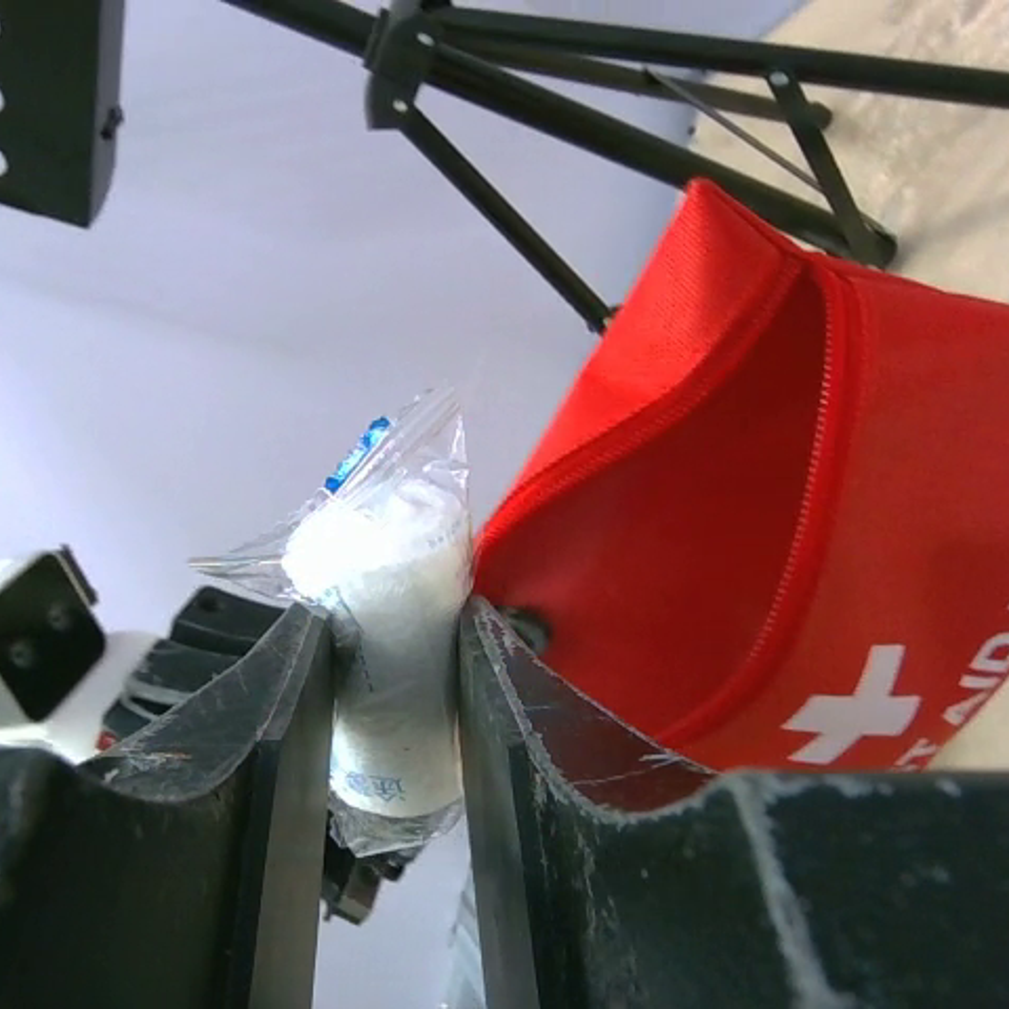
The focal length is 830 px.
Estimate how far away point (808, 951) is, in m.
0.029
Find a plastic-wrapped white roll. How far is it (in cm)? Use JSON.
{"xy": [381, 558], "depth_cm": 12.5}
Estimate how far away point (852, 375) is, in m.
0.154
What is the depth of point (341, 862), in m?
0.240
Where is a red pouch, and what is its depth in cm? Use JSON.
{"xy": [778, 524], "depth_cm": 19.1}
